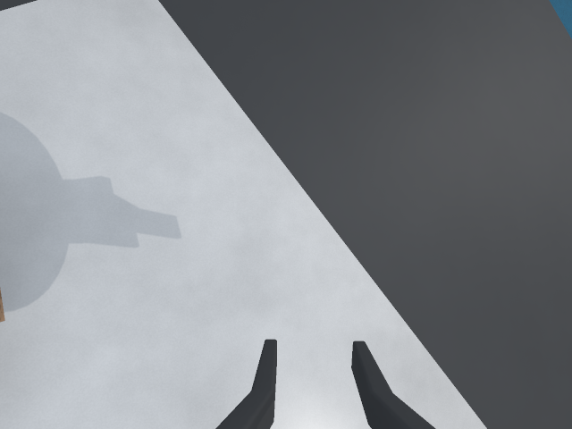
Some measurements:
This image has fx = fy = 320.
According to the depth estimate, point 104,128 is 17.9 centimeters from the camera.
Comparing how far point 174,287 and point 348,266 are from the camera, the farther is point 348,266.
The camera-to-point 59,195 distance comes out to 16.4 centimeters.
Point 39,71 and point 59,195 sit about 7.0 centimeters from each other.
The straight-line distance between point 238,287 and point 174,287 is 3.6 centimeters.
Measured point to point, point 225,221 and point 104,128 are 8.5 centimeters apart.
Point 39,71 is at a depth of 17.3 centimeters.
